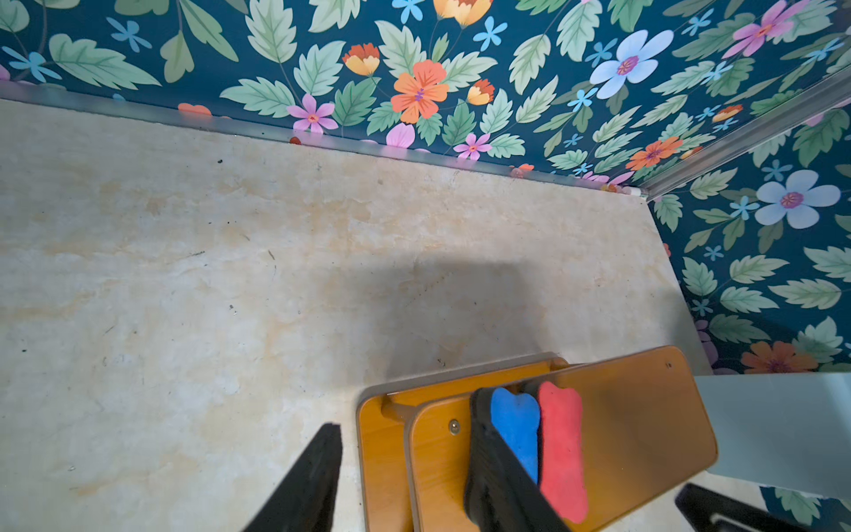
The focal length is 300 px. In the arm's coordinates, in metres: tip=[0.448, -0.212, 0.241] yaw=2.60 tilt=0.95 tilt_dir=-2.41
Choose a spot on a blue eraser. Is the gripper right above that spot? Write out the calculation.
Blue eraser: pixel (515, 411)
Where the gripper would land: (321, 418)
Error right in the picture ≈ 0.092 m
Error up in the picture ≈ 0.006 m
Picture right, in the arm's axes = (cos(yaw), sin(yaw)) = (cos(2.60), sin(2.60)) = (-0.857, 0.516)
Picture up, in the arm's axes = (-sin(yaw), cos(yaw)) = (-0.516, -0.857)
Move = error right * picture right + error up * picture up = 0.092 * (-0.857, 0.516) + 0.006 * (-0.516, -0.857) = (-0.082, 0.042) m
New position = tip + move = (0.448, -0.212) + (-0.082, 0.042) = (0.366, -0.170) m
Distance to move = sqrt((-0.082)^2 + 0.042^2) = 0.092 m
Lined up (within 0.02 m)? 0.092 >= 0.02, so no
